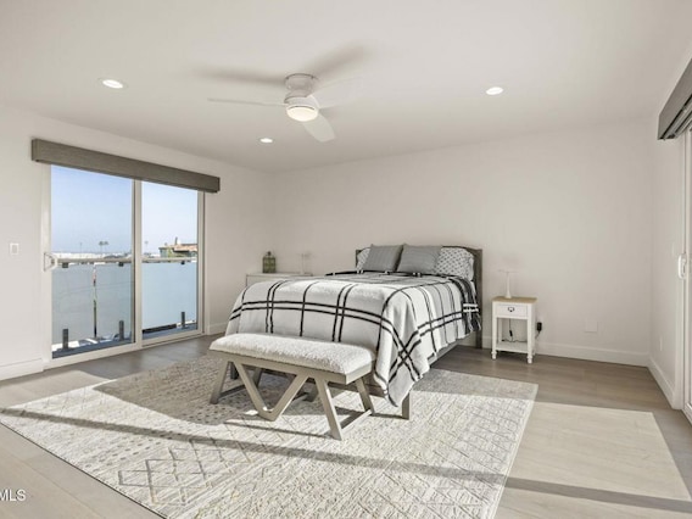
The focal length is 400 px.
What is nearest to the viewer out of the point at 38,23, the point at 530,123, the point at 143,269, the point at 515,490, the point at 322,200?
the point at 515,490

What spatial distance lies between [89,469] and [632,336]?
14.1ft

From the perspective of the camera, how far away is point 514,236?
425 centimetres

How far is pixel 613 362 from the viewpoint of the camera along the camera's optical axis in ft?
12.1

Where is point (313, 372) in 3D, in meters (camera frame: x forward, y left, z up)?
(2.26, 0.18, -0.64)

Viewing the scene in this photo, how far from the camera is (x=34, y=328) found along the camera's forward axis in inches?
147

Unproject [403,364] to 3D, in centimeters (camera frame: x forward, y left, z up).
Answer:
(251, -37, -67)

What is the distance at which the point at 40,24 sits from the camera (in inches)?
89.3

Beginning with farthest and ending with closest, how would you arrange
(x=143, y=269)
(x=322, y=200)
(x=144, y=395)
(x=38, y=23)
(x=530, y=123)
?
(x=322, y=200) → (x=143, y=269) → (x=530, y=123) → (x=144, y=395) → (x=38, y=23)

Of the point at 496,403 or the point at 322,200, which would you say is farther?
the point at 322,200

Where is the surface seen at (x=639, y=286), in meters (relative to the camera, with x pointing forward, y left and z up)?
(3.62, -2.76, -0.26)

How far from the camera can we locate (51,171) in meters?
3.90

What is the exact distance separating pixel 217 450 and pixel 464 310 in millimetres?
2498

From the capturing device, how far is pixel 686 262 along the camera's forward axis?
8.04 ft

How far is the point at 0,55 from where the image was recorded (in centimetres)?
262

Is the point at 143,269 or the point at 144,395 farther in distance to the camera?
the point at 143,269

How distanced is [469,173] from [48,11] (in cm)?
382

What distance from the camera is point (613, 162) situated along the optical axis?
12.2ft

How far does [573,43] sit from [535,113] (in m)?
1.24

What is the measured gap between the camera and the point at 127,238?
4546 mm

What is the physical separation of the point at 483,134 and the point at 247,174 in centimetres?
334

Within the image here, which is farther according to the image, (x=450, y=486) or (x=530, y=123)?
(x=530, y=123)

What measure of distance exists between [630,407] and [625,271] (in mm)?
1574
